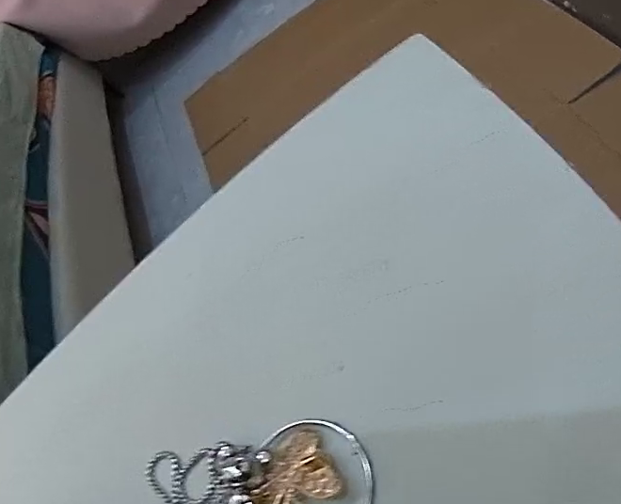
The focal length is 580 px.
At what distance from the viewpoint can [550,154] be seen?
0.615ft

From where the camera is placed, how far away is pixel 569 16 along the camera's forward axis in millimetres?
818

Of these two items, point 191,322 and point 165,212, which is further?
point 165,212

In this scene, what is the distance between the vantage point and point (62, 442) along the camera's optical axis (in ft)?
0.89

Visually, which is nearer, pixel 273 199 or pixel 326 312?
pixel 326 312

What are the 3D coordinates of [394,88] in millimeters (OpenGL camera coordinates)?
(36, 73, -248)

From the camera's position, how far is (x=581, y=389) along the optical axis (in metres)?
0.15

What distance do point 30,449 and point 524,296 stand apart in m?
0.27

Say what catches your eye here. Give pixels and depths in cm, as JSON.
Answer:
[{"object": "white worktop", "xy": [540, 341], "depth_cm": 16.0}]

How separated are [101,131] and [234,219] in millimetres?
1069

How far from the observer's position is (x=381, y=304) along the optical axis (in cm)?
19.9

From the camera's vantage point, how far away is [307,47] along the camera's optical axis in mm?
1158

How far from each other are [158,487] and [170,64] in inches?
56.86

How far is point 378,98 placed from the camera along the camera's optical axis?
0.25 metres

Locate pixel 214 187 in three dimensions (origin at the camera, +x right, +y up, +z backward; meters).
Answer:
(-0.180, 0.126, -1.089)

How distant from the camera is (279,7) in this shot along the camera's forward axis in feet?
4.34

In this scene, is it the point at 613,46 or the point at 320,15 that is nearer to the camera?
the point at 613,46

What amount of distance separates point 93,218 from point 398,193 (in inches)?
31.39
